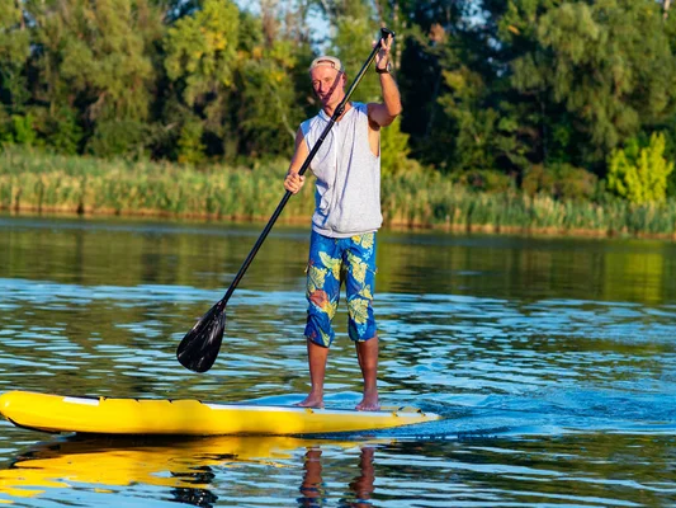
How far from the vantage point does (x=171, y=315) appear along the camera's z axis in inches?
661

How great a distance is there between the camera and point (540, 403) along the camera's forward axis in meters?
10.9

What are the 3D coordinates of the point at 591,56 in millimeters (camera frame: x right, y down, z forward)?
(10096, -7849, 62770)

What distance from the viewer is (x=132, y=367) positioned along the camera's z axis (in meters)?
12.0

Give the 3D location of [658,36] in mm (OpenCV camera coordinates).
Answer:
(13293, -9011, 65339)

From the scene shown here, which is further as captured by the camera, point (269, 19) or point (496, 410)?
point (269, 19)

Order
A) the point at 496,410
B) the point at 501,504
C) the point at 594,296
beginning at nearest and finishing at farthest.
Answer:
the point at 501,504 < the point at 496,410 < the point at 594,296

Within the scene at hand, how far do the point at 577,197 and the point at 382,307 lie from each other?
43.1m

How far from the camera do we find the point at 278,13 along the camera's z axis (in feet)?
246

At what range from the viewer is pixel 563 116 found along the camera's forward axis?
65.7m

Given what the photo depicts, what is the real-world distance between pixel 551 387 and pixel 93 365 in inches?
137

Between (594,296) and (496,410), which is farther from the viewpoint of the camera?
(594,296)

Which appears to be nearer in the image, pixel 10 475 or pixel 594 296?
pixel 10 475

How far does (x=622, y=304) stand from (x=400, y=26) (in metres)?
54.8

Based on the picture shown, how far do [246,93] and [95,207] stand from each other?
21090 mm

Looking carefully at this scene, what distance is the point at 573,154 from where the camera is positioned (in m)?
66.4

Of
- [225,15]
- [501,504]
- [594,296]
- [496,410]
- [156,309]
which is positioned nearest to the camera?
[501,504]

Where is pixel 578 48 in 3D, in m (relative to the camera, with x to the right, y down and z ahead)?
(9.42, -8.01, 61.64)

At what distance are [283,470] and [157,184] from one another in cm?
4255

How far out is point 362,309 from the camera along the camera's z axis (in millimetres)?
9813

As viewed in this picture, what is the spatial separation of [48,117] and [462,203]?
2526 centimetres

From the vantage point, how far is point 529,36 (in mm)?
65766

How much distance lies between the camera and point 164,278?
2275 centimetres
